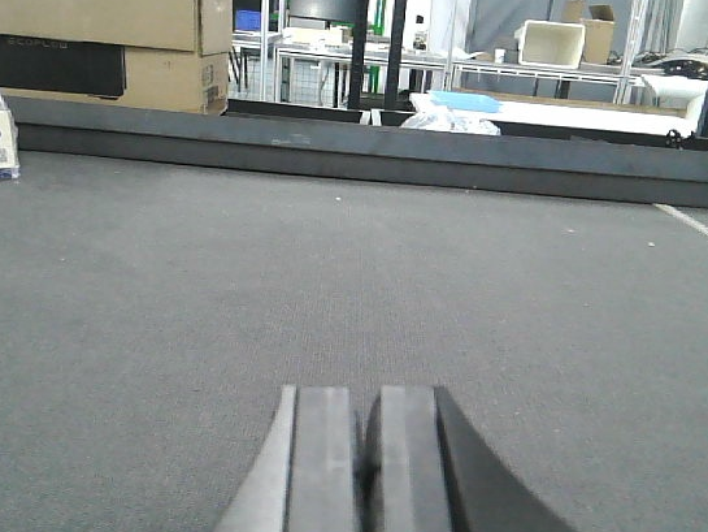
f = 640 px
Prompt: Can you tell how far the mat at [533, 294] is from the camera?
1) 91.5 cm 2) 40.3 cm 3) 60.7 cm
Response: 3) 60.7 cm

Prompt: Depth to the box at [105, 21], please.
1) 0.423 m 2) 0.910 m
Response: 2) 0.910 m

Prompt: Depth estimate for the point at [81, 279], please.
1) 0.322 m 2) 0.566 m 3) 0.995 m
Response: 2) 0.566 m

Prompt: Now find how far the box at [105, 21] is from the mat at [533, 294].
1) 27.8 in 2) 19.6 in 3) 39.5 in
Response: 1) 27.8 in

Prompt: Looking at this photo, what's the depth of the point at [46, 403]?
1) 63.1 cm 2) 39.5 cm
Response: 2) 39.5 cm

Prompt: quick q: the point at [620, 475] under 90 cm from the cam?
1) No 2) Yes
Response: 2) Yes

